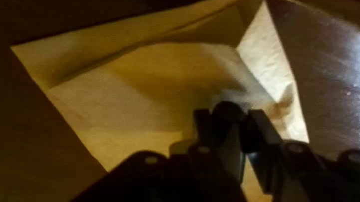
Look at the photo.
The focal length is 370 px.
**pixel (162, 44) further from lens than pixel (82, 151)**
No

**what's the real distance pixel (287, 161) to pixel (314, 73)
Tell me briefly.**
distance from pixel (287, 161) to pixel (314, 73) is roughly 5.8 centimetres

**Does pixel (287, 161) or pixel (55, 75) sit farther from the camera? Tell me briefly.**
For pixel (287, 161) versus pixel (55, 75), the deeper object is pixel (55, 75).

